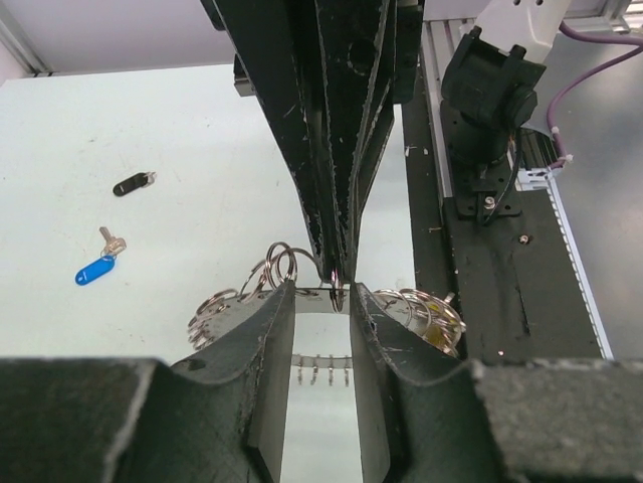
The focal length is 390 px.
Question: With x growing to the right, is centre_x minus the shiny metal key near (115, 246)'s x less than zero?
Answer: No

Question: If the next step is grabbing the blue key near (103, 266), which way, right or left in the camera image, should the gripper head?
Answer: Left

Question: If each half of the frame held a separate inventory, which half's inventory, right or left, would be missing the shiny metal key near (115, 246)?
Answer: Right

